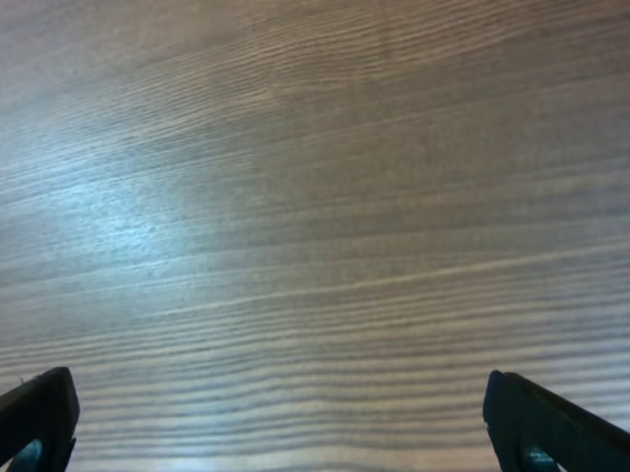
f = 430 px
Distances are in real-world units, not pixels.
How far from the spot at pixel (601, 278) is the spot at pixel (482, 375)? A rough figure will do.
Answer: The Euclidean distance from the spot at pixel (482, 375) to the spot at pixel (601, 278) measures 0.08 meters.
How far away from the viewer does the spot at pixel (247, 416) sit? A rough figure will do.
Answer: The camera's distance to the spot at pixel (247, 416) comes out to 0.28 meters.
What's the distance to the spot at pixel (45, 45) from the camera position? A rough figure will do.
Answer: The depth of the spot at pixel (45, 45) is 0.30 meters.
